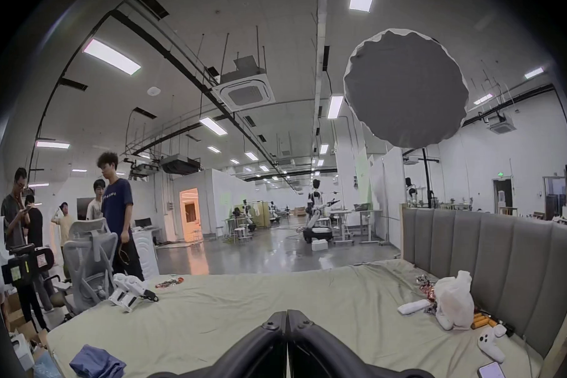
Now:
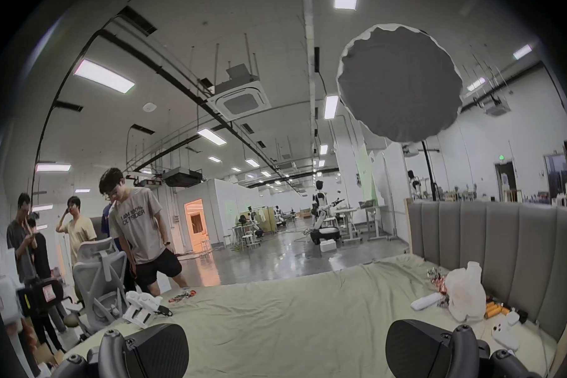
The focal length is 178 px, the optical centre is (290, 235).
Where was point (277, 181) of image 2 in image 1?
[274, 177]
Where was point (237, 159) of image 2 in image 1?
[236, 151]
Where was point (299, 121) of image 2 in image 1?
[302, 119]
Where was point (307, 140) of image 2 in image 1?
[308, 138]
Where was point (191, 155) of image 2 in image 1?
[190, 143]
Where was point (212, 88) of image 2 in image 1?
[218, 78]
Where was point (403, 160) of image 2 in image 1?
[401, 167]
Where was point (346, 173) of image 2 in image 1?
[344, 174]
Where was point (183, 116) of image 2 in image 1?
[186, 103]
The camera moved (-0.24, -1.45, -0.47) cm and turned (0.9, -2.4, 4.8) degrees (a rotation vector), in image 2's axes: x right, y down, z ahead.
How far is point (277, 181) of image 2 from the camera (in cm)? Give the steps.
In image 1: (274, 177)
Lens distortion: small
With the camera's turn undone = (274, 177) rotated by (-0.9, 2.4, -4.8) degrees = (277, 181)
Parallax in x = 277 - 277 = 0 px, too small to triangulate
Estimated depth ≈ 748.5 cm
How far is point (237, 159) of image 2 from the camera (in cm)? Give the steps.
In image 1: (236, 151)
Lens distortion: too large to triangulate
Estimated depth ≈ 742.5 cm
